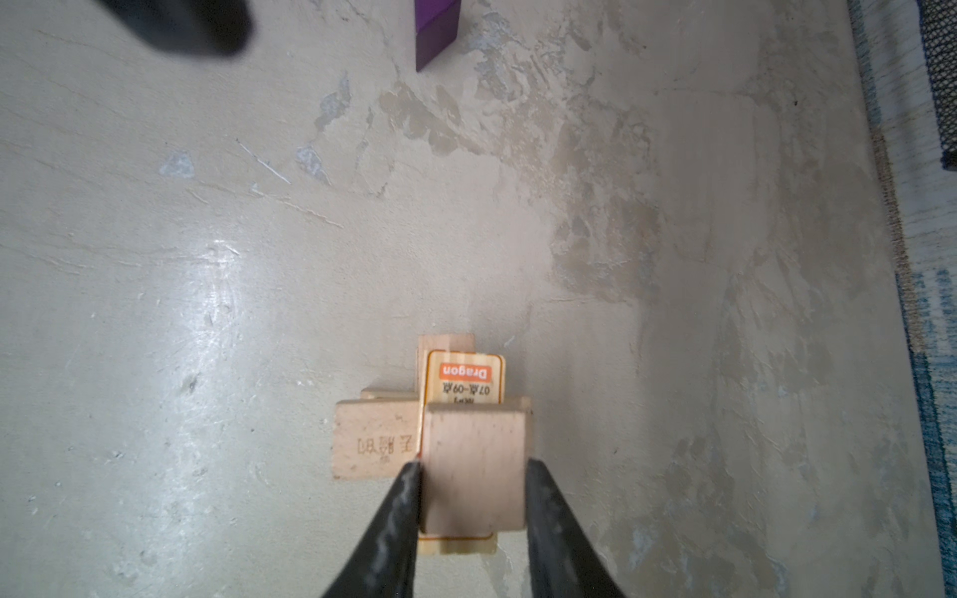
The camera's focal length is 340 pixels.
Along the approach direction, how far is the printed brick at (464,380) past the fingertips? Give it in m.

0.029 m from the fingertips.

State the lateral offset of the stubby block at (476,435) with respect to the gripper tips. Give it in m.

That's 0.002 m to the right.

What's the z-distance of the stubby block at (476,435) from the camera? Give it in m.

That's 0.091 m.

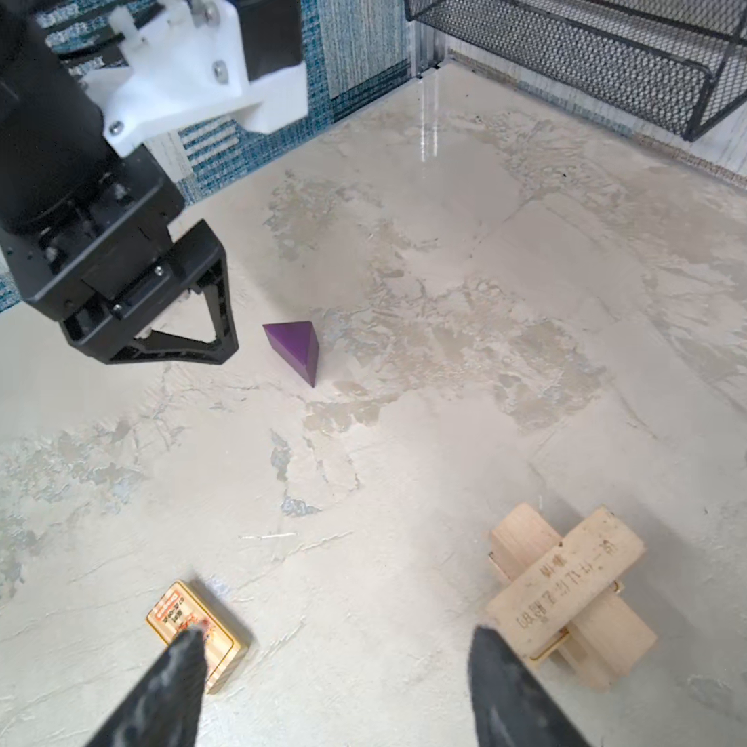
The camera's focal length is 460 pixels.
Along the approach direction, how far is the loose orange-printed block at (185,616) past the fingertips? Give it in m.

0.132 m from the fingertips.

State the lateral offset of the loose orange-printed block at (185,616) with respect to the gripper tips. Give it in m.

That's 0.089 m to the left.

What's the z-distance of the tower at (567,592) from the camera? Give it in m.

That's 0.197 m.

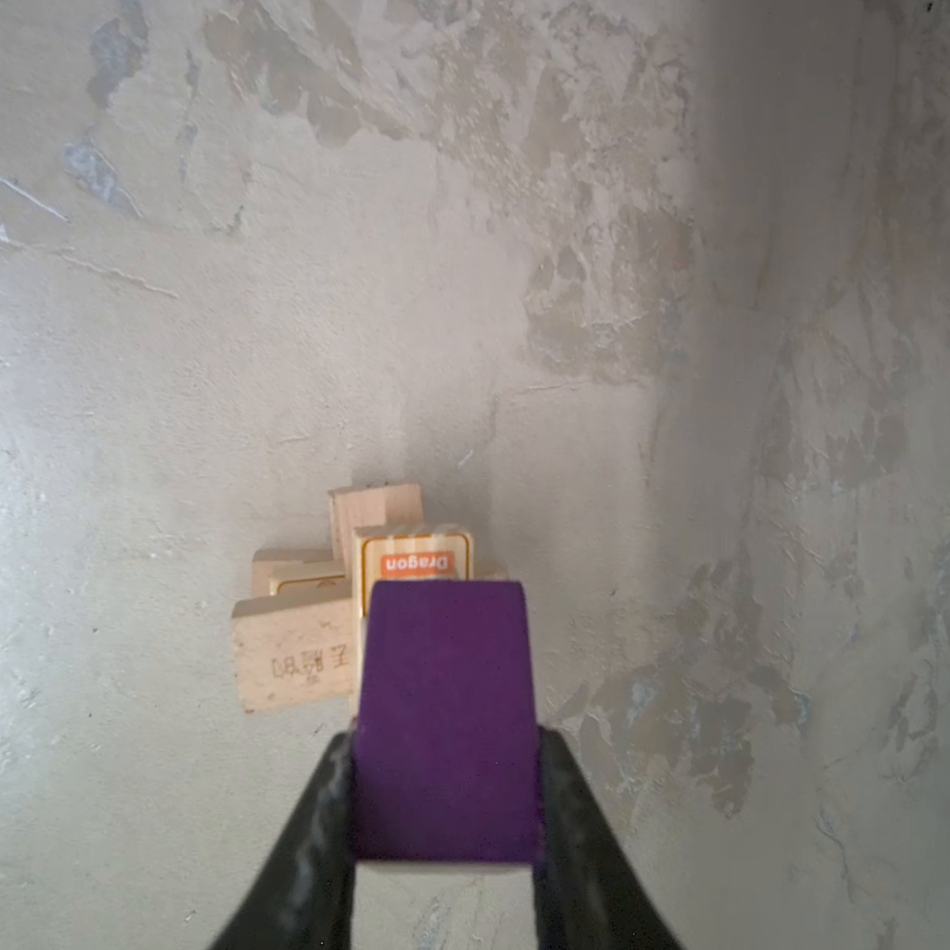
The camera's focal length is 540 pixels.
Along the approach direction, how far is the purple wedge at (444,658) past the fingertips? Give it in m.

0.007 m from the fingertips.

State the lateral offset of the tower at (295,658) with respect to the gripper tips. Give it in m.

That's 0.036 m to the left.

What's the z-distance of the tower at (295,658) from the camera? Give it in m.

That's 0.137 m.

